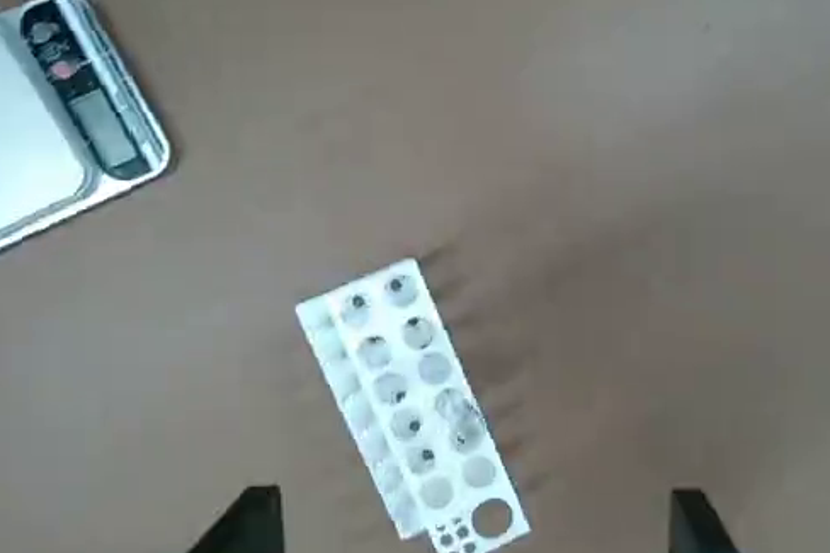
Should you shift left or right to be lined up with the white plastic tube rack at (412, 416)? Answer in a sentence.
The white plastic tube rack at (412, 416) is positioned to the gripper's left.

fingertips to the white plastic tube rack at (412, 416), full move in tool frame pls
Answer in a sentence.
The gripper should go 7.0 centimeters to the left, 8.2 centimeters down and 30.4 centimeters forward.

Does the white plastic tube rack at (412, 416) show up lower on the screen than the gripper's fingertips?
No.

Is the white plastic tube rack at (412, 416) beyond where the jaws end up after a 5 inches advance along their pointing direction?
Yes.

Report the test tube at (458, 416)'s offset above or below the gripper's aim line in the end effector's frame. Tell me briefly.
Move the gripper 8.4 centimeters down.

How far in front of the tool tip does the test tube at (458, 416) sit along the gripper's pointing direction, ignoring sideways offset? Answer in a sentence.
The forward offset of the test tube at (458, 416) from the gripper's fingertips along the gripper's pointing direction is 31.2 centimeters.

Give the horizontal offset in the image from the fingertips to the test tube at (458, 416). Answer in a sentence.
Laterally, the test tube at (458, 416) lies away from the gripper tips by 3.8 centimeters to the left.

